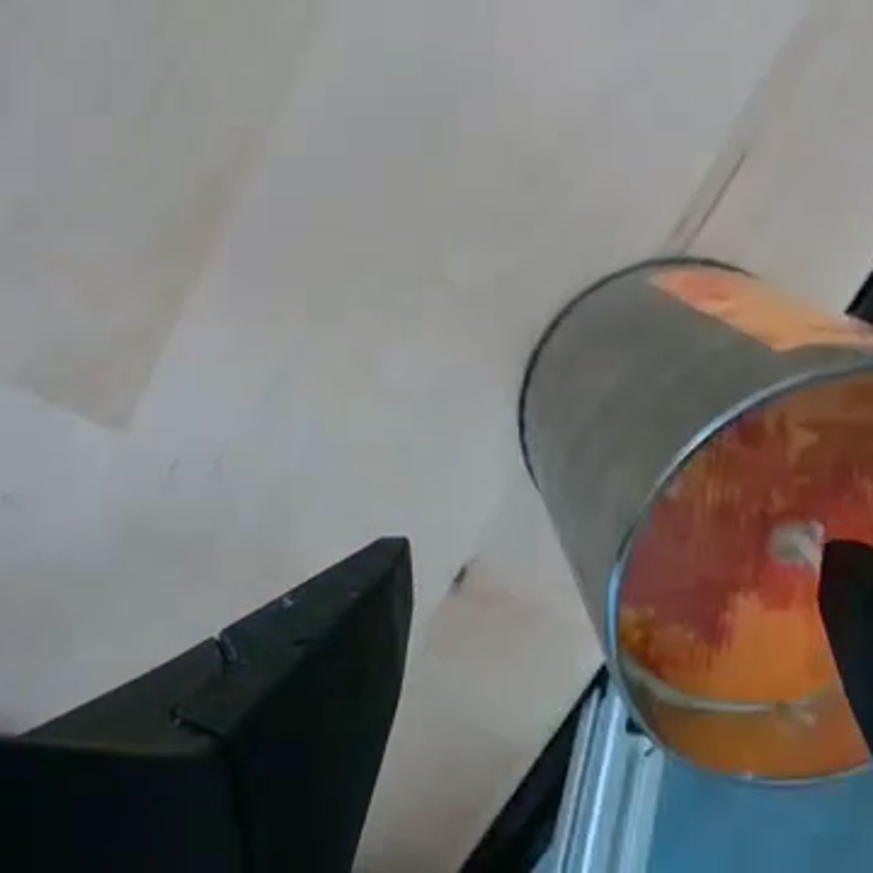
Hey, is the hand aimed at the orange candle at pixel x=782, y=558 to within about 5 cm? Answer yes or no.
=> Yes
Along the approach vector, what's the offset from the TCP to the orange candle at pixel x=782, y=558? Give it in centimeters.
=> Approximately 2.2 cm
